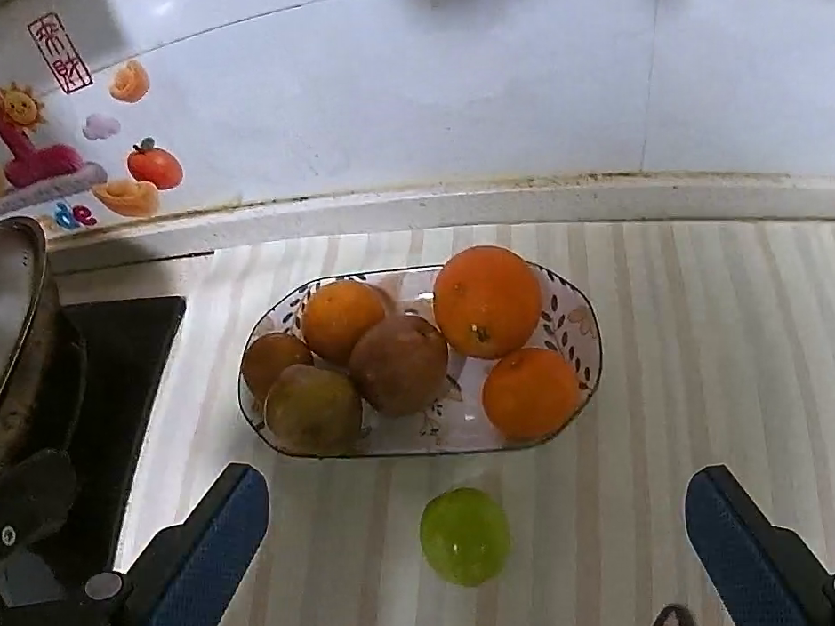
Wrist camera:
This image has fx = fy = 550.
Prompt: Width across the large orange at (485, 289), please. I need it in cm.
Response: About 7.2 centimeters

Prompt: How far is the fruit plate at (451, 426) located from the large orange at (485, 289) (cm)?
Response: About 10.1 centimeters

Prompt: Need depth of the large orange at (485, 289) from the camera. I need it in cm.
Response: About 36.3 centimeters

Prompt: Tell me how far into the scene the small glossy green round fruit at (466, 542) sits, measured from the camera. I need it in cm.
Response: About 30.4 centimeters

